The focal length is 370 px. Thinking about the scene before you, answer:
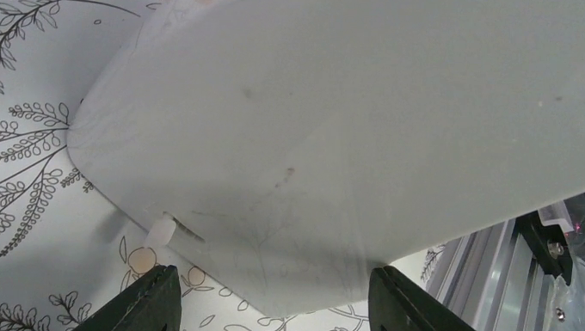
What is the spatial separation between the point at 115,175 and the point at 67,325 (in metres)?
0.045

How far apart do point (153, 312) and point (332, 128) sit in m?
0.052

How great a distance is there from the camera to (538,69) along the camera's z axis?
0.058m

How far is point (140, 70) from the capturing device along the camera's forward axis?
80mm

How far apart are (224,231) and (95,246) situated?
0.042m

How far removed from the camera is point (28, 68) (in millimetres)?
114

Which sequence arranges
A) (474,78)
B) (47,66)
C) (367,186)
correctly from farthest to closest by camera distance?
(47,66), (367,186), (474,78)

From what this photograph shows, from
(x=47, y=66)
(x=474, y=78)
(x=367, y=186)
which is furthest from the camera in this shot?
(x=47, y=66)

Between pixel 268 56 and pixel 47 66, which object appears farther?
pixel 47 66

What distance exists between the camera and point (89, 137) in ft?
0.344

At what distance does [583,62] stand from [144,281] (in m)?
0.088

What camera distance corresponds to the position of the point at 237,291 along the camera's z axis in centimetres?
14.0

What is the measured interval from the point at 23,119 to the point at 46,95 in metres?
0.011

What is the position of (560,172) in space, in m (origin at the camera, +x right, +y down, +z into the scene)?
(0.047, 0.001, 0.067)

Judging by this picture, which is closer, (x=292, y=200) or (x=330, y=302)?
(x=292, y=200)

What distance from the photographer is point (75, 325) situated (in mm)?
105

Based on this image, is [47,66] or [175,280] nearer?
[175,280]

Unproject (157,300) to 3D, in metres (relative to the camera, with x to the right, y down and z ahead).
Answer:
(-0.028, 0.028, 0.077)

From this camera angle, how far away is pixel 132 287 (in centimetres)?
7.7

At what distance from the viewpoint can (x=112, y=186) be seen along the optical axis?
114 millimetres

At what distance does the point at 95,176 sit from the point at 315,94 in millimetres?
82

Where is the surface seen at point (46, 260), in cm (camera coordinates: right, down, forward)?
(-7.2, 2.8, 10.5)

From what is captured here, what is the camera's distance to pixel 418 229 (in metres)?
0.085
